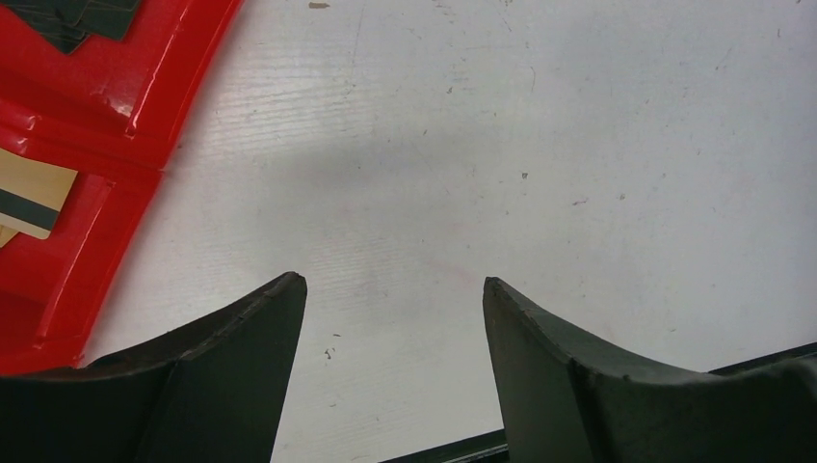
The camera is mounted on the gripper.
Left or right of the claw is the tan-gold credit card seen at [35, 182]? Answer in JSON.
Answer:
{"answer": "left"}
